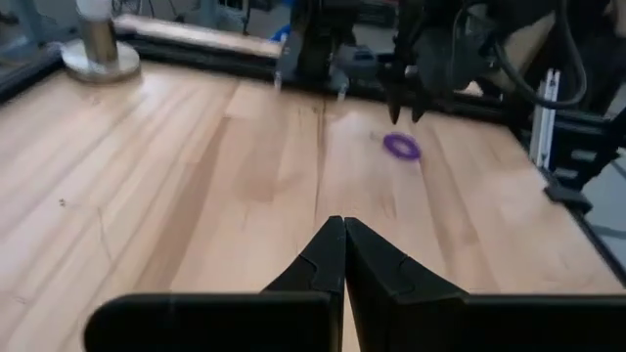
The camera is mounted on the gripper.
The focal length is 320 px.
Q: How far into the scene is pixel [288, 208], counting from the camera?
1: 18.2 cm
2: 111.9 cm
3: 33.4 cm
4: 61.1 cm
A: 3
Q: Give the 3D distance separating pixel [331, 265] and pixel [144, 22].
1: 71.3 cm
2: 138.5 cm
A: 1
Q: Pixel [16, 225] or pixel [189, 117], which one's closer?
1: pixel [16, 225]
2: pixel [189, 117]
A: 1
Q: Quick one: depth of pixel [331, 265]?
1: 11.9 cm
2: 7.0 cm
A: 2
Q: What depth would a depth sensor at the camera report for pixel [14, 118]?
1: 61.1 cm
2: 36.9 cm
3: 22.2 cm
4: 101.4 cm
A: 2
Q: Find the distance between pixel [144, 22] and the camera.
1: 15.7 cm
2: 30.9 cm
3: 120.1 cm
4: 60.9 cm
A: 4
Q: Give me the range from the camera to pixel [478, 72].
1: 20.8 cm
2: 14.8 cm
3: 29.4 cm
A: 3
